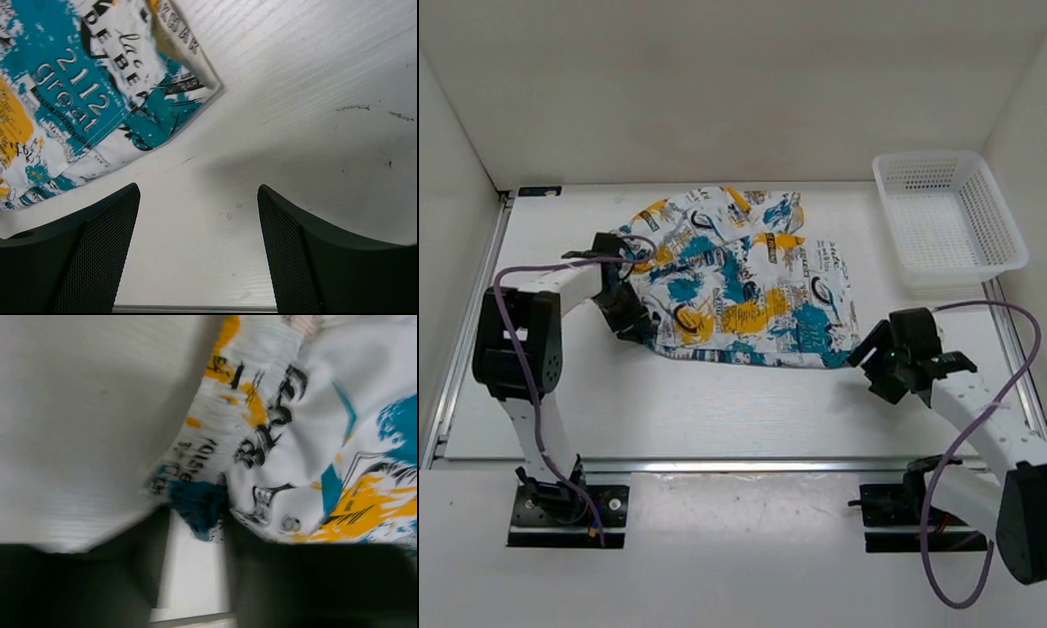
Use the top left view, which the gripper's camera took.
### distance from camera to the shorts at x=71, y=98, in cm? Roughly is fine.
20 cm

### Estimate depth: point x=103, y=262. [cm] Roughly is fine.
10 cm

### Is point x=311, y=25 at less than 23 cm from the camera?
yep

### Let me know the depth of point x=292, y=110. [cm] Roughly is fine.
14 cm

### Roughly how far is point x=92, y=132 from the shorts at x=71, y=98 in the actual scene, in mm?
30 mm

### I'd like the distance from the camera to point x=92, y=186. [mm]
269 mm

